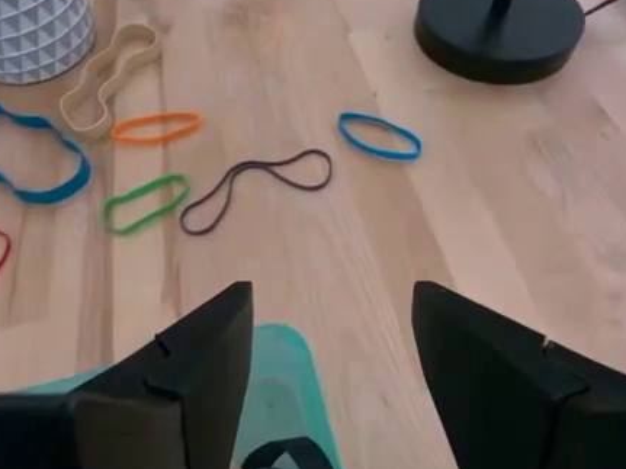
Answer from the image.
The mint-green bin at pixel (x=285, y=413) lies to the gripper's left.
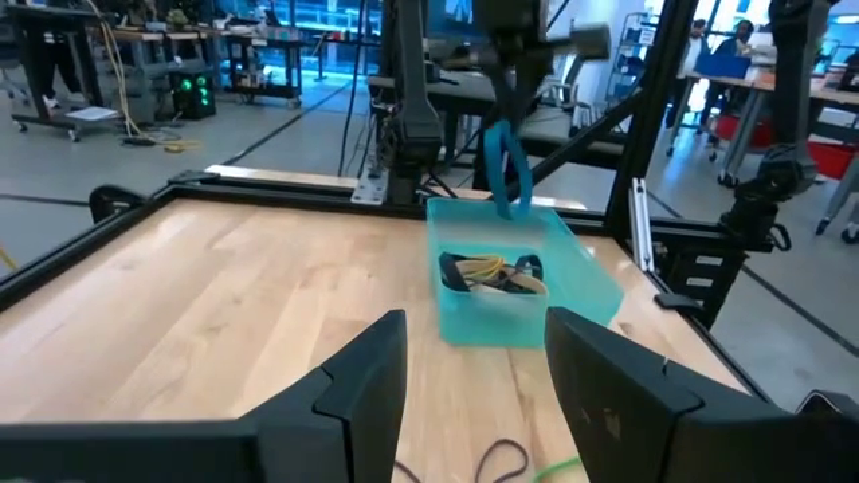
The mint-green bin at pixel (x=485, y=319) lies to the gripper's right.
